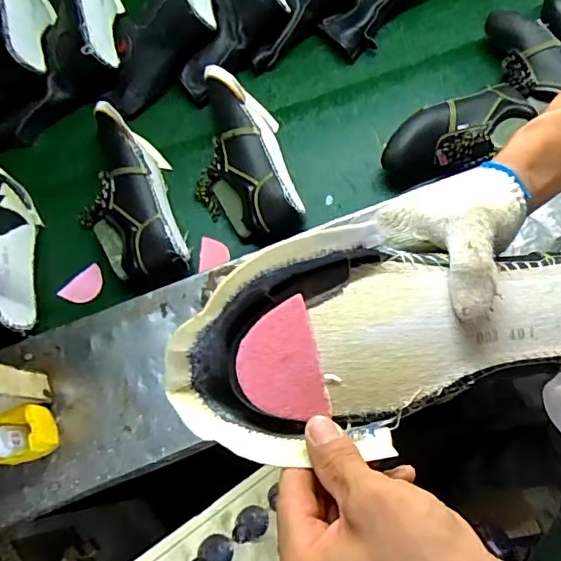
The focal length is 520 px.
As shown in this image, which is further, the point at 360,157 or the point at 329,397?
the point at 360,157

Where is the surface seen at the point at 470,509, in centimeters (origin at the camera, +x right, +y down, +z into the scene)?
(43.0, 51.5, 110.9)

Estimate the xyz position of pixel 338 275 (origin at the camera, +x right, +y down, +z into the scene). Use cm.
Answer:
(3.5, -0.3, 30.2)

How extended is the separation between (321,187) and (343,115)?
0.502 feet

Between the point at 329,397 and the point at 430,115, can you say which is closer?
the point at 329,397

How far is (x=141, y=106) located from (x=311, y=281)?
0.73 metres

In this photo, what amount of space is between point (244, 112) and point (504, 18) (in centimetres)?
48.5

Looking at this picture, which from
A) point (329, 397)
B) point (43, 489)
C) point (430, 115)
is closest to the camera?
point (329, 397)

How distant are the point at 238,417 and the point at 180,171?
2.212 ft

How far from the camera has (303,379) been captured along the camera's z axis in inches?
11.58

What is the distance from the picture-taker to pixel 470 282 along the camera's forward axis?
287mm

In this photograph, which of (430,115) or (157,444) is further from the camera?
(430,115)

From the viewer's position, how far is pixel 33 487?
72.6 centimetres

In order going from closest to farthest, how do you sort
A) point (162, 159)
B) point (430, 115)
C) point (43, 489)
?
1. point (43, 489)
2. point (430, 115)
3. point (162, 159)

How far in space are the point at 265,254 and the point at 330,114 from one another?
701mm

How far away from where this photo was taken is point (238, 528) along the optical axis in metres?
0.59

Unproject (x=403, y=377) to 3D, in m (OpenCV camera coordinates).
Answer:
(0.072, 0.056, 0.290)

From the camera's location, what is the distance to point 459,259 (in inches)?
11.46

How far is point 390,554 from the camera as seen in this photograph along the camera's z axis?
215 mm

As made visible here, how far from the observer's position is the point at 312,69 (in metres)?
0.96

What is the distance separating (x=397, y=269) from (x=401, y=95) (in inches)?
27.52

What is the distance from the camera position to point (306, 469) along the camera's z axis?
283mm

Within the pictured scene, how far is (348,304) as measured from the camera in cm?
29.6
